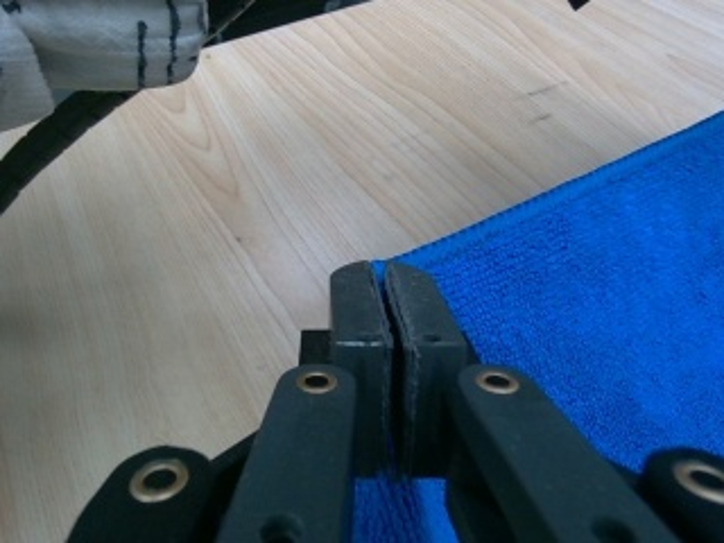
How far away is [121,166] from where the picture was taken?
24.7 centimetres

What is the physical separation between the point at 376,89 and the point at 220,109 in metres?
0.09

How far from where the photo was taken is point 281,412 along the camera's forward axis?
63 mm

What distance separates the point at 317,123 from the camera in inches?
10.76

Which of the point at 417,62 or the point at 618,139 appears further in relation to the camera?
the point at 417,62

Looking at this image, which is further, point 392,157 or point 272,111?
point 272,111

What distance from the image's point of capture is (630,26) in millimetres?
348

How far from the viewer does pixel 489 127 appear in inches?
10.82

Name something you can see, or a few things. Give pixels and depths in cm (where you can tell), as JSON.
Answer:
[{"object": "cloth", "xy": [648, 295], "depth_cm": 17.7}, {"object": "patterned sleeve", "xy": [26, 46]}]

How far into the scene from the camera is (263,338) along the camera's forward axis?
19.0 cm

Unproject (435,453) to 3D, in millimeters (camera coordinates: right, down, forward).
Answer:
(12, 29, 79)

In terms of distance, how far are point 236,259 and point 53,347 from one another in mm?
79

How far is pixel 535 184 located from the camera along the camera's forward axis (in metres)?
0.25

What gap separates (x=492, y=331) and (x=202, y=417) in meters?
0.10

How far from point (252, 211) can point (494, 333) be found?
0.13 metres

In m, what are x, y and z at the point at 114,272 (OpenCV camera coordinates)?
(-0.107, 0.000, 0.206)

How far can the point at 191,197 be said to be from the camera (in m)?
0.23

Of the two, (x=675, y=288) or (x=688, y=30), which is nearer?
(x=675, y=288)
